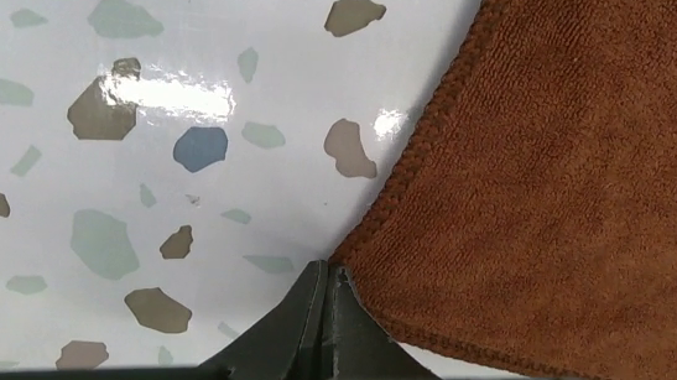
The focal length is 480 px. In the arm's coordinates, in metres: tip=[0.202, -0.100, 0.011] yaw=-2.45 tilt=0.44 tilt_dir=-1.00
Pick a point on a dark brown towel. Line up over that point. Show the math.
Dark brown towel: at (551, 232)
Going straight down, the gripper lands at: (327, 272)
Error right in the image ≈ 0.068 m
Error up in the image ≈ 0.014 m
Image right, in the arm's axes = (cos(yaw), sin(yaw)) = (cos(-2.45), sin(-2.45)) = (-0.770, -0.638)
Image up, in the arm's axes = (-sin(yaw), cos(yaw)) = (0.638, -0.770)
Move = error right · image right + error up · image up = 0.068 · (-0.770, -0.638) + 0.014 · (0.638, -0.770) = (-0.043, -0.054) m
Goal = tip + move = (0.202, -0.100) + (-0.043, -0.054) = (0.159, -0.154) m
Length of the move = √((-0.043)² + (-0.054)²) = 0.069 m
Lined up before moving (within 0.02 m)? 0.069 ≥ 0.02, so no
